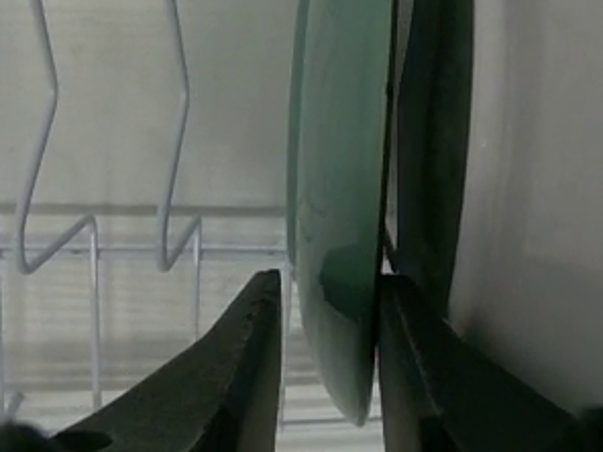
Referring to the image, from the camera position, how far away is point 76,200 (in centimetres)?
26.3

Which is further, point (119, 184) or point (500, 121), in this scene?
point (119, 184)

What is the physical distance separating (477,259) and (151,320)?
0.569 feet

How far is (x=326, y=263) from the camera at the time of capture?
0.450 ft

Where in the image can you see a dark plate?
[439, 82]

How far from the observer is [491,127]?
0.394 ft

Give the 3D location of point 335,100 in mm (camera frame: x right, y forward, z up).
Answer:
(6, 133, 21)

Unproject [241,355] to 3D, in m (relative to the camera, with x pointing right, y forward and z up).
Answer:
(-0.008, 0.106, -0.017)

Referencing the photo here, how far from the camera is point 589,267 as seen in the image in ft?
0.34

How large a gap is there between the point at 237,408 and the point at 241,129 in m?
0.18

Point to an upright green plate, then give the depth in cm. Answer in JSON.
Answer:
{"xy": [347, 82], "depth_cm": 13.0}

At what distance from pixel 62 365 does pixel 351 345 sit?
0.545ft

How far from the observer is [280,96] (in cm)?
26.4

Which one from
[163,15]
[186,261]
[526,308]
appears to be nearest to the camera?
[526,308]

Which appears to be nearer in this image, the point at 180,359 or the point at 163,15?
the point at 180,359

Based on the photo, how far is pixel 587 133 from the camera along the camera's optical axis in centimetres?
10.3

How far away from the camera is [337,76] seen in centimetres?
13.2

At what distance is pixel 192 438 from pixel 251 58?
19.6 cm

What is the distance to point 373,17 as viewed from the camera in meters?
0.12
